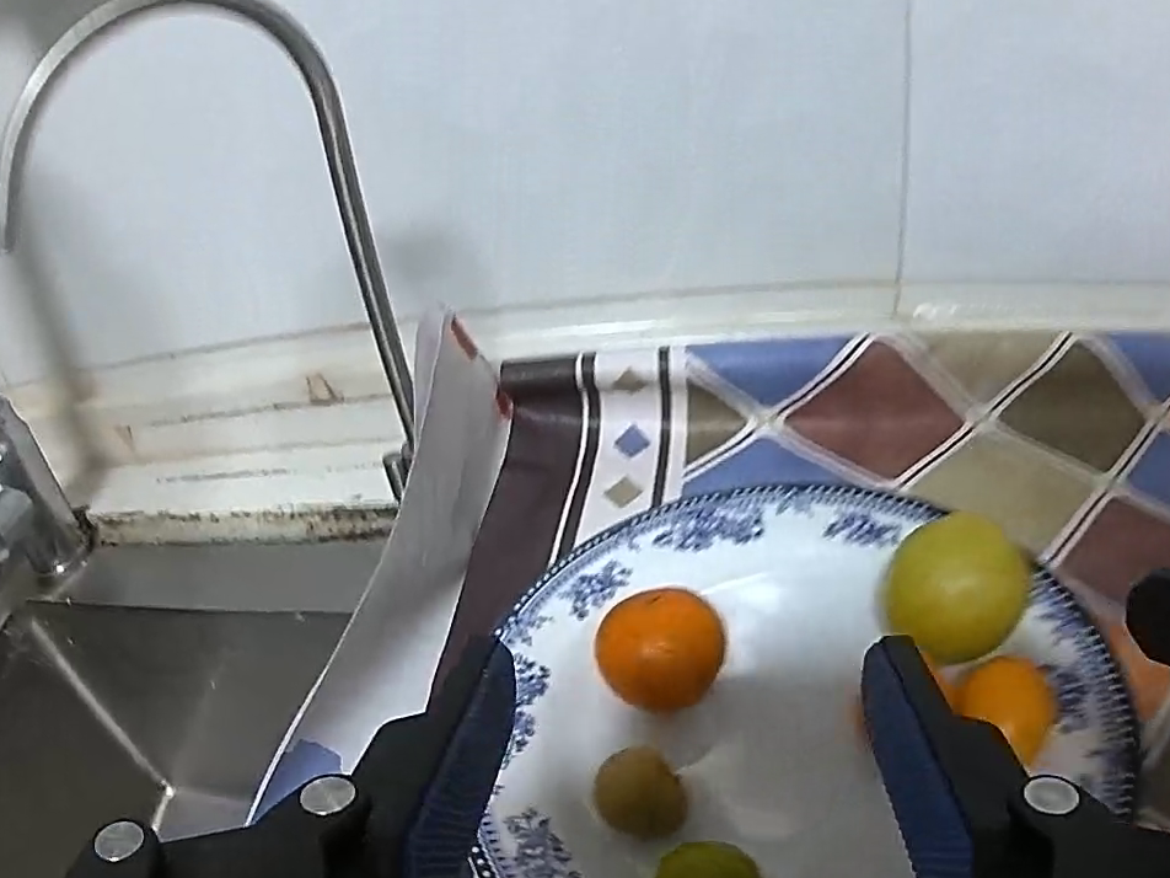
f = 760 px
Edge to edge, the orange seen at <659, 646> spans 4.0cm.
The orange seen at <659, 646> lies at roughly 22.5cm from the camera.
